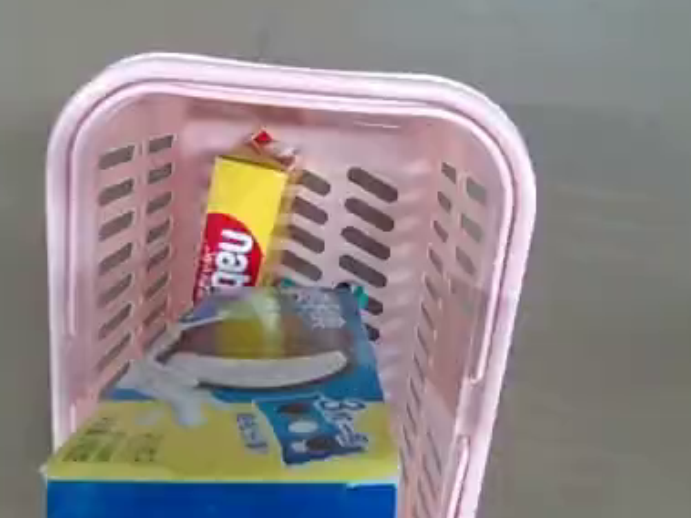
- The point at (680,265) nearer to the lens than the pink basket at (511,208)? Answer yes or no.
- No
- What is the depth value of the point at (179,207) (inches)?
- Somewhere near 17 inches.
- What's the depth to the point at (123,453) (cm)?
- It's roughly 12 centimetres from the lens.
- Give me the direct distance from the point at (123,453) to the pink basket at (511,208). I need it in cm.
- Around 20 centimetres.
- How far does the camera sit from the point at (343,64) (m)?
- Looks like 0.42 metres.
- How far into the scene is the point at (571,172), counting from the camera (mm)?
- It's 436 millimetres away.
